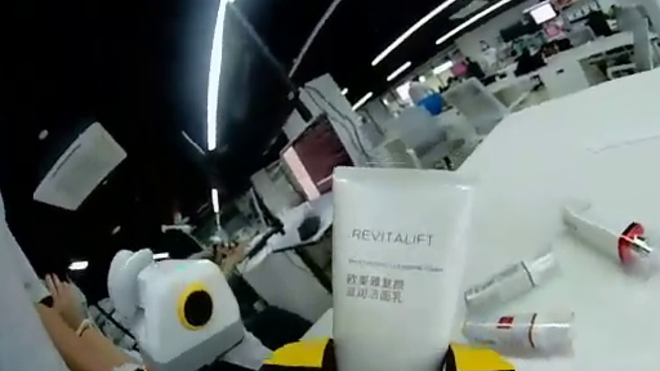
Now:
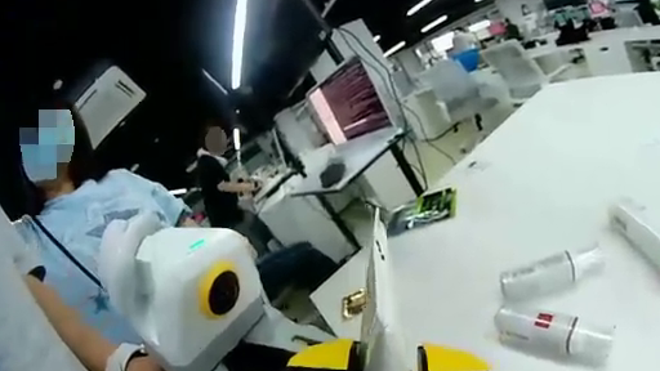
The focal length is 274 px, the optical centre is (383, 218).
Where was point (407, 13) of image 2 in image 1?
[372, 63]
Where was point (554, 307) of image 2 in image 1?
[515, 310]
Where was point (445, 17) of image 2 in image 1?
[409, 63]
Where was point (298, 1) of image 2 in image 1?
[267, 61]
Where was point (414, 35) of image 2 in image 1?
[380, 84]
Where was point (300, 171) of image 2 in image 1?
[280, 230]
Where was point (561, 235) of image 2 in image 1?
[517, 246]
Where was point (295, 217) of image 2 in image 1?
[278, 275]
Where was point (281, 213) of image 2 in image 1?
[264, 272]
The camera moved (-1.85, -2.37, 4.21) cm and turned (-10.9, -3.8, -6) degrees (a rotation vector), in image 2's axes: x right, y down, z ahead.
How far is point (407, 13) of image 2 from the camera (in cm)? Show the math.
Same point in image 1: (372, 63)
Lens distortion: too large to triangulate
Depth ~ 433.6 cm
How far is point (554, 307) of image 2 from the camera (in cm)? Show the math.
Same point in image 1: (515, 310)
Lens distortion: too large to triangulate
Depth ~ 23.0 cm
